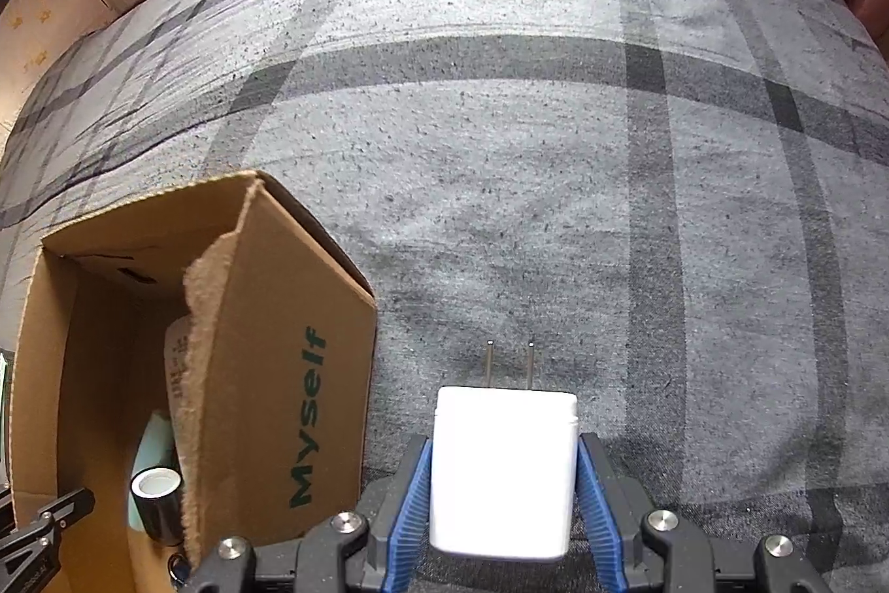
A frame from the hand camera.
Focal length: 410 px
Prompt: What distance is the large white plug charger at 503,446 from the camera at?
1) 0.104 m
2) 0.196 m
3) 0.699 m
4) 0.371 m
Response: 1

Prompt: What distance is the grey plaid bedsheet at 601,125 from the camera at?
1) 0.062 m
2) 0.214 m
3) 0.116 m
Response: 2

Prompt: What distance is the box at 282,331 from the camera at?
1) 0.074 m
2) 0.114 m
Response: 2

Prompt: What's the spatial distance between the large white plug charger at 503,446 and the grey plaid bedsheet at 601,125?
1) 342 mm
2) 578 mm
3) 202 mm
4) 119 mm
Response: 3

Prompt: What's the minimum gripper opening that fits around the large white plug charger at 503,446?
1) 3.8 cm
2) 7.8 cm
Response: 1

